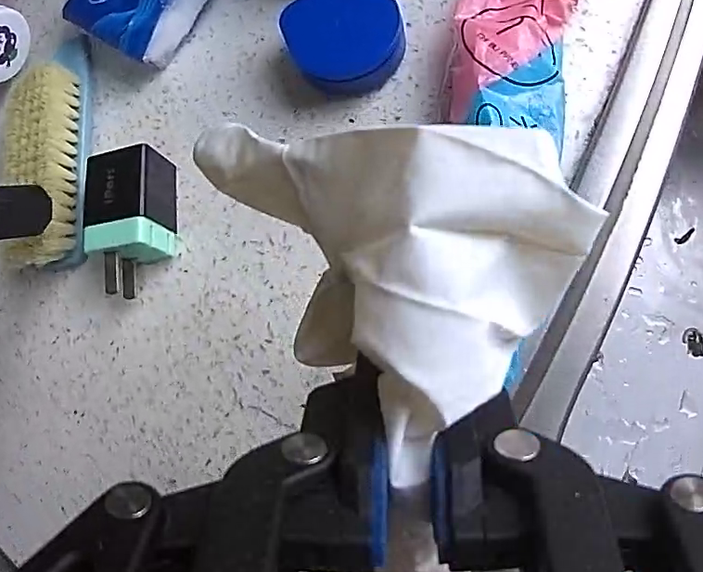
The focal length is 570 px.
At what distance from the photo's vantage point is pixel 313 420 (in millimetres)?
95

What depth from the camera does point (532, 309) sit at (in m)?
0.103

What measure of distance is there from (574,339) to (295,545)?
0.432 ft

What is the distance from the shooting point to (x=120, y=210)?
0.183m

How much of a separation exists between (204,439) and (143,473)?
0.034 metres

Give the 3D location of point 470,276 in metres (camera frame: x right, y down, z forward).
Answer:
(0.021, -0.001, 0.096)

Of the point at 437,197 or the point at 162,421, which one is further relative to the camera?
the point at 162,421

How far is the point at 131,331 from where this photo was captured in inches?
8.07

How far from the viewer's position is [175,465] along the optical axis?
196 mm

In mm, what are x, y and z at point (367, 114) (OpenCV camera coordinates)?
(5, -62, 195)

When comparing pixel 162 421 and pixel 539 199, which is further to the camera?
pixel 162 421

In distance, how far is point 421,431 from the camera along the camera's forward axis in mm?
93

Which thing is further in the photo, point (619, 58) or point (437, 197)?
point (619, 58)

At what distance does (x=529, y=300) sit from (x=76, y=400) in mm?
188

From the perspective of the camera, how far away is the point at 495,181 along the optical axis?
9.4cm

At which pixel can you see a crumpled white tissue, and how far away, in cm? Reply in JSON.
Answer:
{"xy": [438, 244], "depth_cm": 9.4}

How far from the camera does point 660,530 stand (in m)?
0.066

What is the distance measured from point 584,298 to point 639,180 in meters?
0.048
